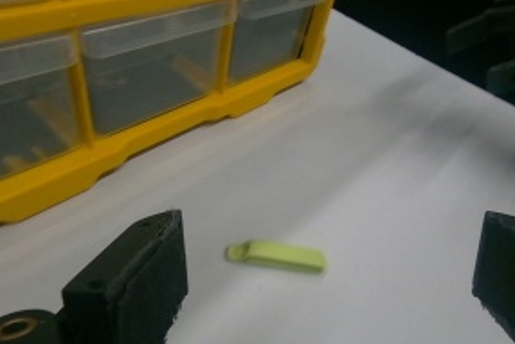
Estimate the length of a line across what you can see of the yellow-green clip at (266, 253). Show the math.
Actual size ≈ 6.6 cm
Endpoints: (228, 247), (324, 262)
Size in pixels = √((324 - 228)² + (262 - 247)²) = 97 px
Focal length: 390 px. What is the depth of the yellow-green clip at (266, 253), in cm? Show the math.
Distance = focal length · actual size / size in pixels = 390 · 6.6 / 97 = 26.5 cm
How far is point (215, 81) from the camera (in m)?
0.328
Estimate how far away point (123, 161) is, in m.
0.281
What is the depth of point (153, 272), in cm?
7.9
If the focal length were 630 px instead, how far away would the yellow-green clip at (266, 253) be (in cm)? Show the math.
Distance = focal length · actual size / size in pixels = 630 · 6.6 / 97 = 42.9 cm
